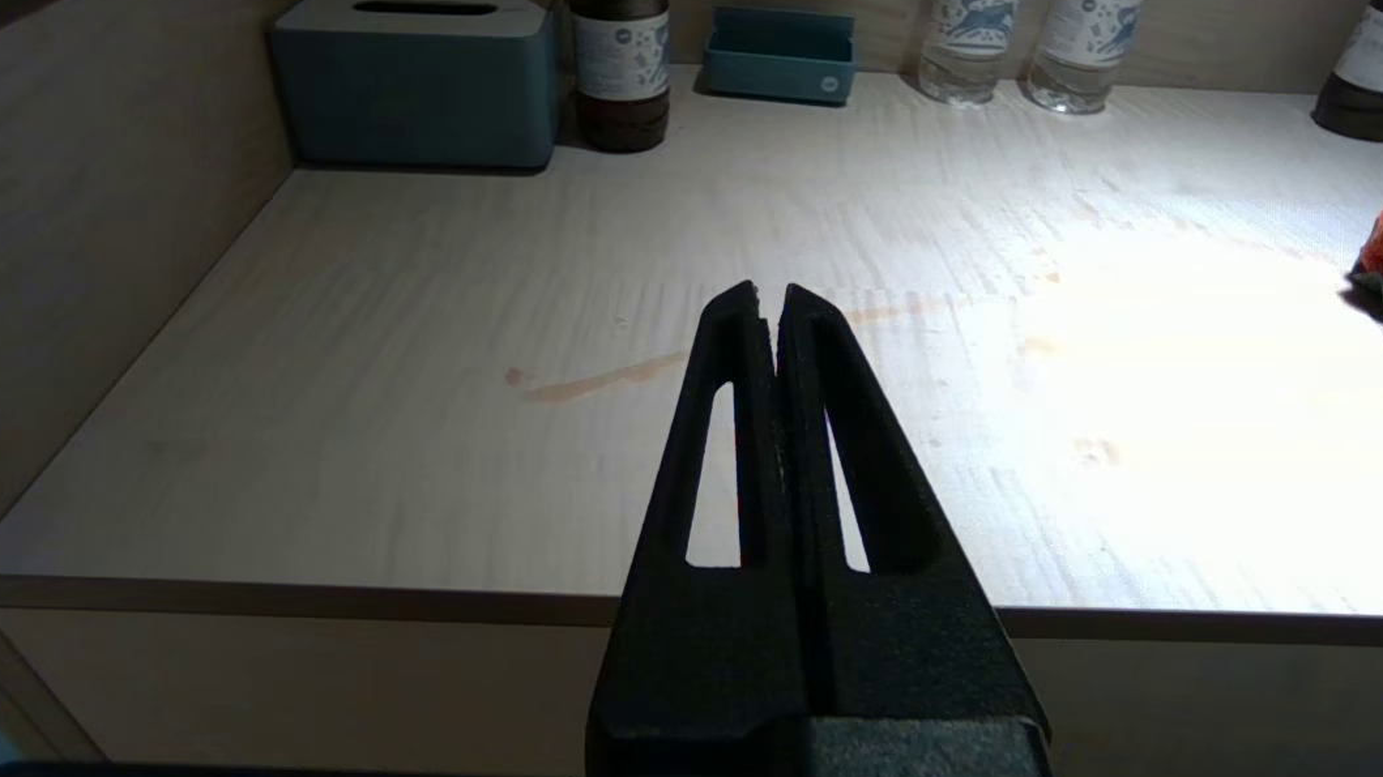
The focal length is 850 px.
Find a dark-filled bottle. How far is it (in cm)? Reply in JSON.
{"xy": [635, 111], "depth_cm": 54.0}
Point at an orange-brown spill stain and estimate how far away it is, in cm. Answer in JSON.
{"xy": [560, 392], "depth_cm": 37.4}
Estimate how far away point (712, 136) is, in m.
0.588
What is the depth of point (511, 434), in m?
0.353
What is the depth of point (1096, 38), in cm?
61.5
